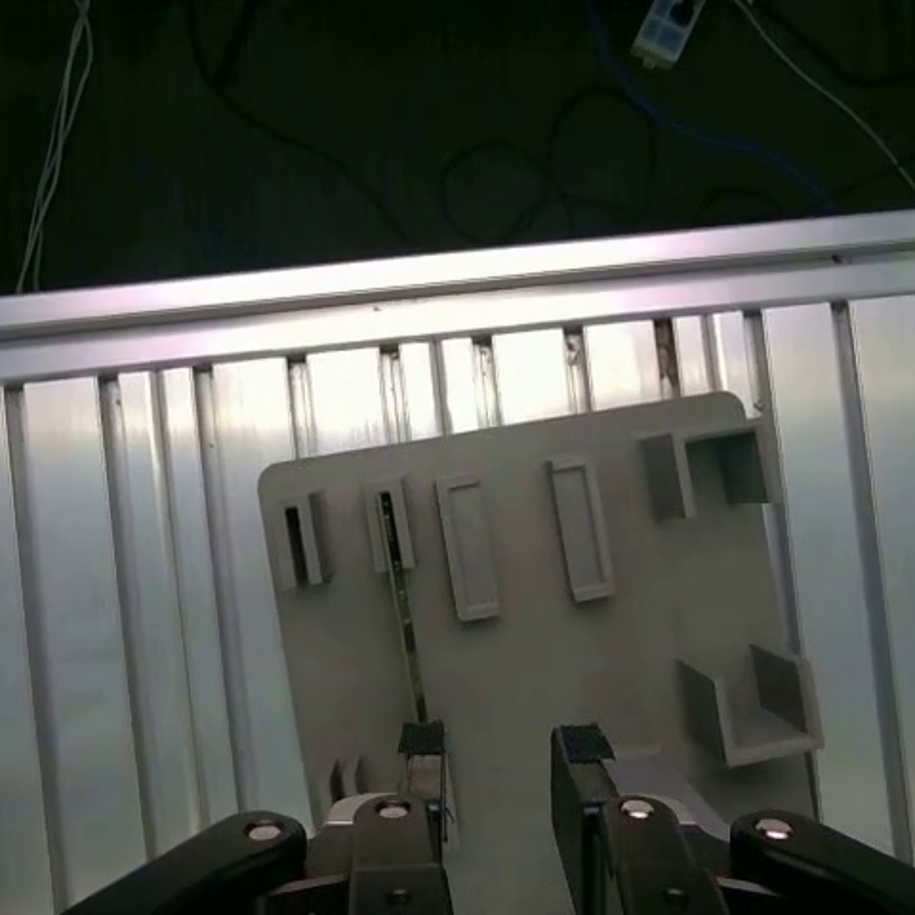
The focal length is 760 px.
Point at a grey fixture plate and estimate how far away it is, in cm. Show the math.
Position in the image: (589, 637)
Edges: (295, 707), (783, 628)
Size in pixels = √((783 − 295)² + (707 − 628)²) = 494 px
True size ≈ 20.7 cm
Distance = focal length × true size ÷ size in pixels = 760 × 20.7 ÷ 494 = 31.8 cm
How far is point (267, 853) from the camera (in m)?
0.098
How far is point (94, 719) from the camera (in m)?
0.313
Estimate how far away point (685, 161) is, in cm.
118.8
